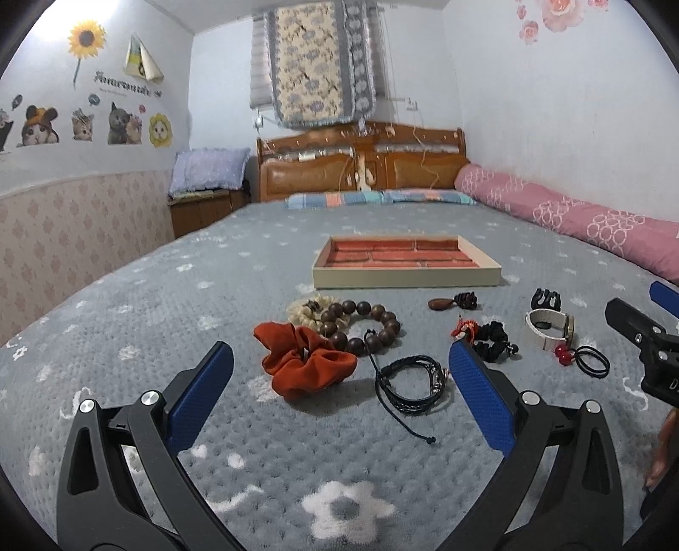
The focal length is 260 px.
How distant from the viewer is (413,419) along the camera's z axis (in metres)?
0.179

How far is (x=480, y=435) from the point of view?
0.489ft

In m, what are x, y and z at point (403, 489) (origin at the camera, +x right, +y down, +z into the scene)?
(0.040, 0.139, 0.118)

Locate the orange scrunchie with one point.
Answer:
[304, 360]

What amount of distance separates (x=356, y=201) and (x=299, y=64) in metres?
1.399

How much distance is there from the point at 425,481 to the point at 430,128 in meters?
2.412

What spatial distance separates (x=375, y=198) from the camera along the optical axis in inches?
64.00

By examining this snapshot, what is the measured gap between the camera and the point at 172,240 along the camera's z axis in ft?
6.025

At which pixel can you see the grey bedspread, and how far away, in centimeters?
(127, 339), 26.6 centimeters

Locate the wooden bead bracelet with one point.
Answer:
(365, 326)

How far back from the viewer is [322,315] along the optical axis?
313 mm

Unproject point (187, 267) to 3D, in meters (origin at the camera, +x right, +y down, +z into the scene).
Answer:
(-0.372, -0.007, 0.568)

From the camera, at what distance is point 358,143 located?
199.6 cm

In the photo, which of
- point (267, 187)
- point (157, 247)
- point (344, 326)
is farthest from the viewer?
point (267, 187)

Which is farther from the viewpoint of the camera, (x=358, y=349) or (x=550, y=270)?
(x=550, y=270)

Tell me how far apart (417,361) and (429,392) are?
1.62 inches

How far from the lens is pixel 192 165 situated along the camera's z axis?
1773 millimetres

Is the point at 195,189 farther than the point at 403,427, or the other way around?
the point at 195,189

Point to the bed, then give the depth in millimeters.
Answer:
(127, 297), 393 millimeters

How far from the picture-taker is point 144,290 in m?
0.426

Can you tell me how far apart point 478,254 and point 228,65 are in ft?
8.634
